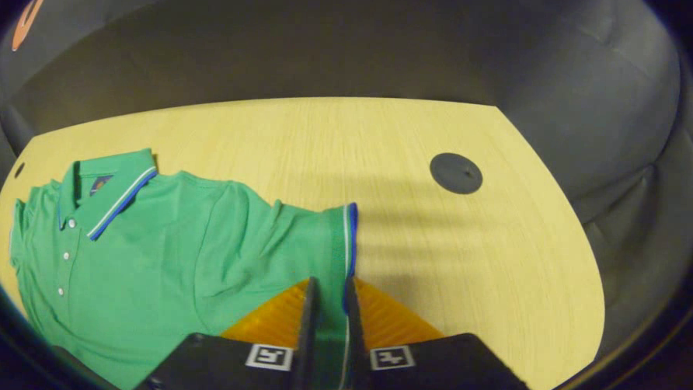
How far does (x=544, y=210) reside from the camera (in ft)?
0.633

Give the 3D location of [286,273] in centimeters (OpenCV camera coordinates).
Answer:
(-3.9, 6.0, 15.4)

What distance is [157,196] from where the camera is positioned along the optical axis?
0.584 feet

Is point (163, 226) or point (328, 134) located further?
point (328, 134)

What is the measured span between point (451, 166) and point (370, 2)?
19.9cm

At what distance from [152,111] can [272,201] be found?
28.3 centimetres

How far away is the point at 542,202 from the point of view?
0.199 m

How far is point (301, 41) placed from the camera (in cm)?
21.1

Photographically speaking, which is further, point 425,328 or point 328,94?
point 328,94

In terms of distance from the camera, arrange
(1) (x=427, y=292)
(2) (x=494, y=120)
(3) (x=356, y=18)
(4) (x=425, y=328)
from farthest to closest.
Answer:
1. (2) (x=494, y=120)
2. (3) (x=356, y=18)
3. (1) (x=427, y=292)
4. (4) (x=425, y=328)

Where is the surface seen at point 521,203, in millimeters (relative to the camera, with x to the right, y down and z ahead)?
(169, 14, 198)

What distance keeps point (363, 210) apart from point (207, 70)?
25.6cm

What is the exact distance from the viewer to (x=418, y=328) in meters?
0.091

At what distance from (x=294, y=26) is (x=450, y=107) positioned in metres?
0.231

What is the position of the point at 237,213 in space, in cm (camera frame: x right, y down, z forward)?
(-8.3, 1.7, 17.8)

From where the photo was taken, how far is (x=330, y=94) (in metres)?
0.293

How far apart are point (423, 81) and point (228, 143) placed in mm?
246

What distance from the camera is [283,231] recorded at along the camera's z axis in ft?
0.560

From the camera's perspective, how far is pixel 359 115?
0.896 ft

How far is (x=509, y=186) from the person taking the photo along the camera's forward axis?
212mm

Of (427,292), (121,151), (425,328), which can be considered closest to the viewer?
(425,328)

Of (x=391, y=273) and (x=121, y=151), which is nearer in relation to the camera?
(x=391, y=273)
